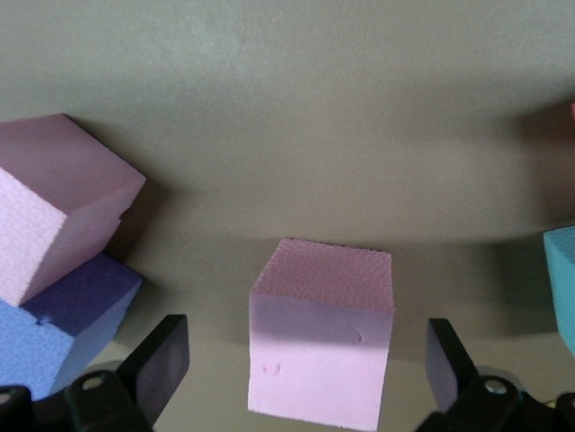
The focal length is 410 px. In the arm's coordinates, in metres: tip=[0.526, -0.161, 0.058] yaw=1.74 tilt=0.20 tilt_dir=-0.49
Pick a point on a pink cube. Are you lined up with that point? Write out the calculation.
Pink cube: pixel (322, 334)
Spot straight below the gripper: (310, 329)
Error right in the image ≈ 0.005 m
Error up in the image ≈ -0.002 m
Image right, in the arm's axes = (cos(yaw), sin(yaw)) = (cos(1.74), sin(1.74)) = (-0.168, 0.986)
Image up, in the arm's axes = (-sin(yaw), cos(yaw)) = (-0.986, -0.168)
Move = error right · image right + error up · image up = 0.005 · (-0.168, 0.986) + (-0.002) · (-0.986, -0.168) = (0.001, 0.005) m
Goal = tip + move = (0.526, -0.161) + (0.001, 0.005) = (0.527, -0.156) m
Distance to move = √(0.001² + 0.005²) = 0.005 m
Lined up (within 0.02 m)? 0.005 < 0.02, so yes
